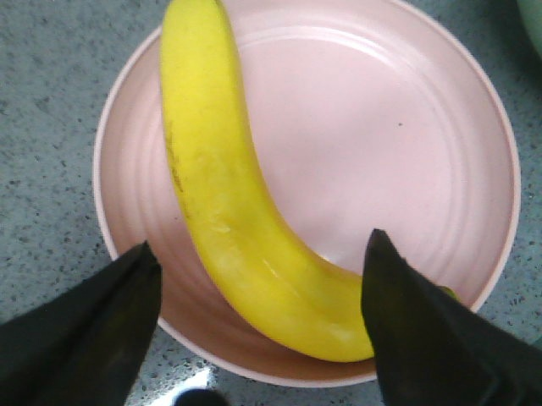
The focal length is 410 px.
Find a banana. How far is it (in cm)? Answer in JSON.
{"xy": [300, 299], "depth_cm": 15.5}
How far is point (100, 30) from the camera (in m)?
0.231
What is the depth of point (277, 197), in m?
0.208
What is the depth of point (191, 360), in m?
0.191
